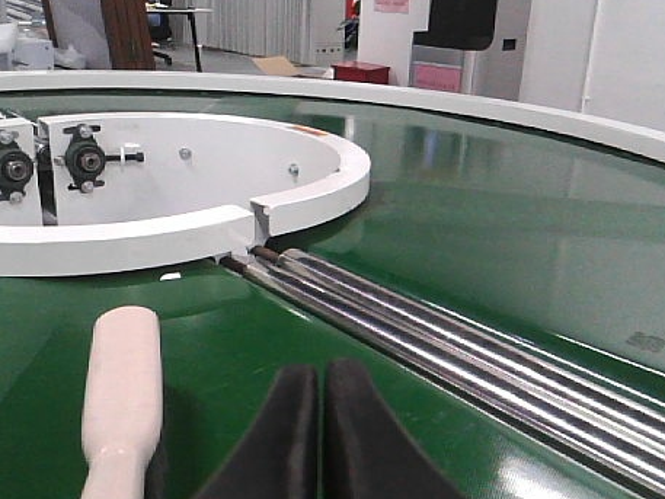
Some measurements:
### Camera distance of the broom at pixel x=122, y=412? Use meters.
It's about 0.340 meters away.

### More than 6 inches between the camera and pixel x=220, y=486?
No.

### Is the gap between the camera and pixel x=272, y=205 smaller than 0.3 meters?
No.

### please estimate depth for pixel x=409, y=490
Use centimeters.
It's roughly 7.9 centimeters from the lens.

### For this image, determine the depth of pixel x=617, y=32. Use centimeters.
It's roughly 342.6 centimeters from the lens.

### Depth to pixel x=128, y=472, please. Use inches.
About 11.3 inches.

